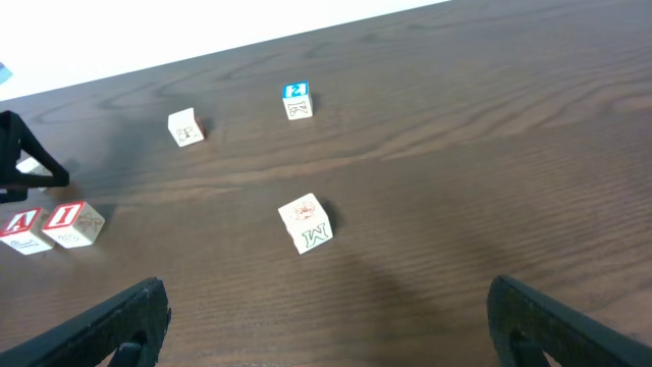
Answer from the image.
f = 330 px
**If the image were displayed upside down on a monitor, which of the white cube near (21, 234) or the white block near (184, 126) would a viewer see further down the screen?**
the white block

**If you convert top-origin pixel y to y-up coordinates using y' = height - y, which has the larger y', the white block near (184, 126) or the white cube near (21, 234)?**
the white block

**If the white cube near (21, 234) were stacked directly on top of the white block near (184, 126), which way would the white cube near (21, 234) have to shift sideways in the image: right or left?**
right

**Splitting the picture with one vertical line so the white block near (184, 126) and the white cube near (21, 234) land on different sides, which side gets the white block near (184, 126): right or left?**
right

